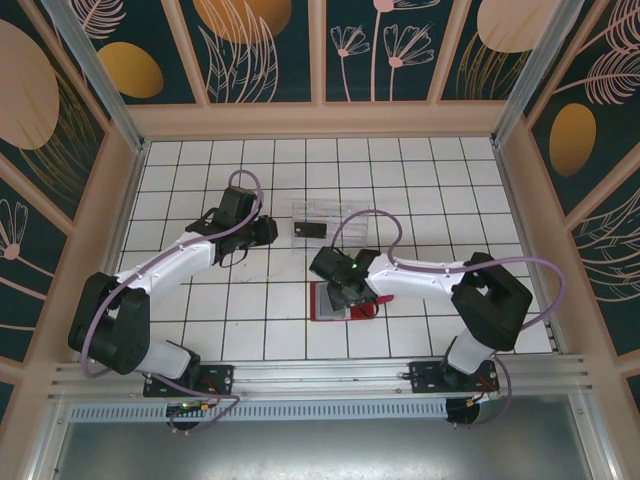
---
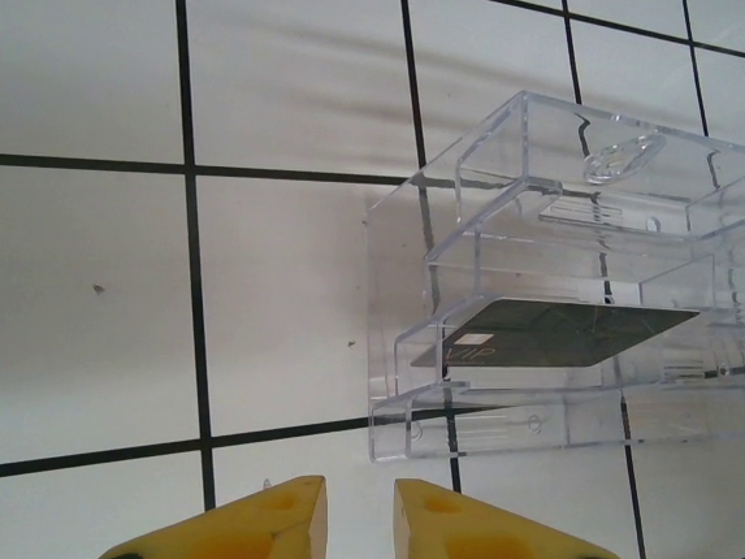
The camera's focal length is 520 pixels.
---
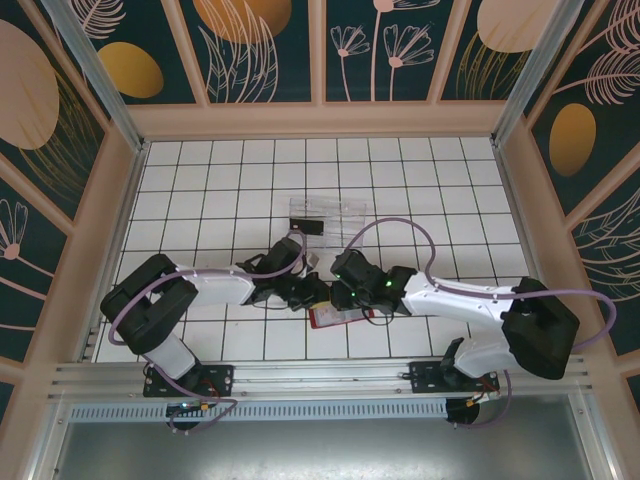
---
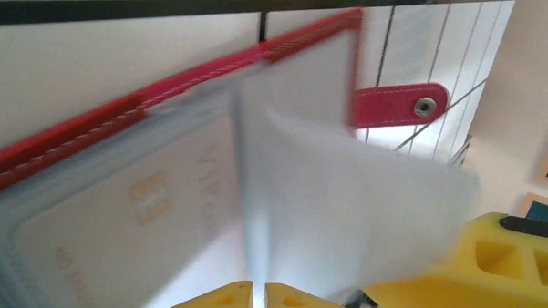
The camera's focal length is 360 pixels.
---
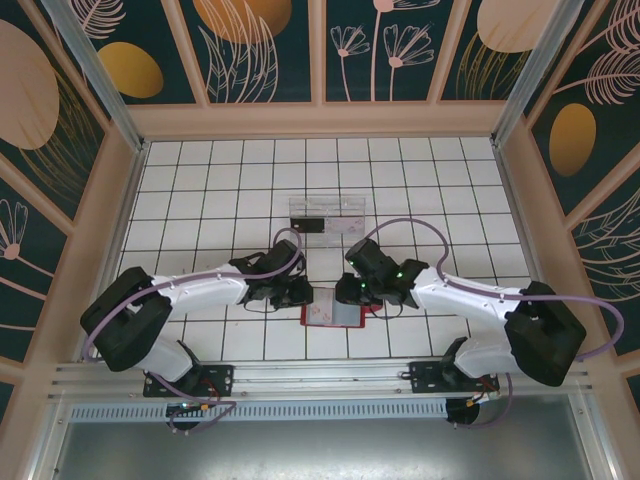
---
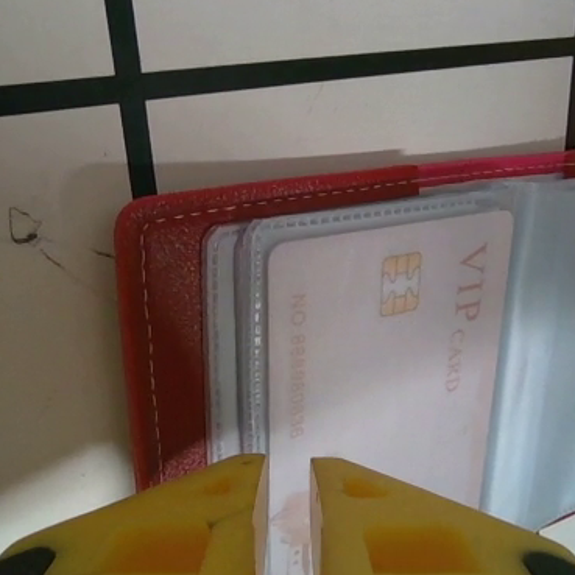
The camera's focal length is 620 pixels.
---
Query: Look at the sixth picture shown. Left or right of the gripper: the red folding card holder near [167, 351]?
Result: Left.
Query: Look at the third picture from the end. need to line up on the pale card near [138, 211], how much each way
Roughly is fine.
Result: Left by 3 centimeters, up by 2 centimeters.
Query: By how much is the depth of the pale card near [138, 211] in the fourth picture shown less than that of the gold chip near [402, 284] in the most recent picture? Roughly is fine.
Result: 3 centimeters.
